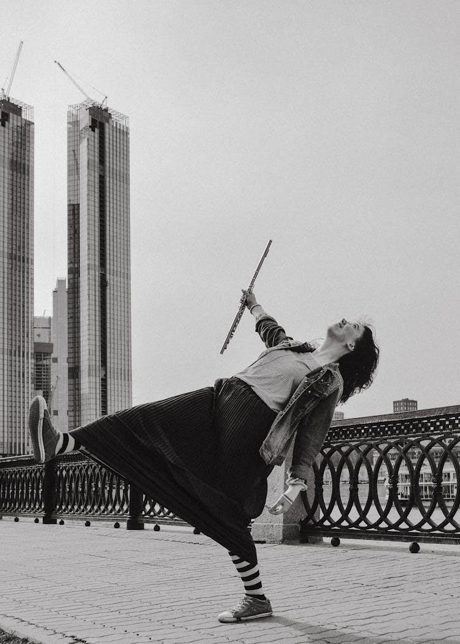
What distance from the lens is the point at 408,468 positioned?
7309 millimetres

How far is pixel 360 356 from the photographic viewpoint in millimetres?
4473

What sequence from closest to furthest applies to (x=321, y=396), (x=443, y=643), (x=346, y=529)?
(x=443, y=643), (x=321, y=396), (x=346, y=529)

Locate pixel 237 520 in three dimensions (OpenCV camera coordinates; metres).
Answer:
(0.04, 1.07, 4.02)

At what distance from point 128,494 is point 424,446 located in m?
5.77

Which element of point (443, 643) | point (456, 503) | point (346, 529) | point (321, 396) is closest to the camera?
point (443, 643)

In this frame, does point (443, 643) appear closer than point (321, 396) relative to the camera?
Yes

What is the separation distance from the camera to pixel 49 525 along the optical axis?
13523 millimetres

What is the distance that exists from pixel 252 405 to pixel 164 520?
23.4 ft

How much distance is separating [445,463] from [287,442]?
3.73 meters

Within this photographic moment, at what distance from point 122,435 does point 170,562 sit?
338 cm

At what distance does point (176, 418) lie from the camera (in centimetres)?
405

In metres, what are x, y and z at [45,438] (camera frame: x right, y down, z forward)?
(-1.00, 0.63, 4.05)

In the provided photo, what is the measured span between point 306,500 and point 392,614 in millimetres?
4119

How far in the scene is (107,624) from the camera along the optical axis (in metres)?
4.09

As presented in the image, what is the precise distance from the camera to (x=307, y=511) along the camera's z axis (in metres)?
8.32

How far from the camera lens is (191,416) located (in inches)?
161

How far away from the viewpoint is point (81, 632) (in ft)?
12.8

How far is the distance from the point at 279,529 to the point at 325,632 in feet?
14.9

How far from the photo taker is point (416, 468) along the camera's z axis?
23.6 feet

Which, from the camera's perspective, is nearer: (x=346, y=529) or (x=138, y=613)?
(x=138, y=613)

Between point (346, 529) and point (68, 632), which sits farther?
point (346, 529)

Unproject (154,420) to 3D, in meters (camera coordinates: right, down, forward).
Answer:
(-0.41, 0.53, 4.01)
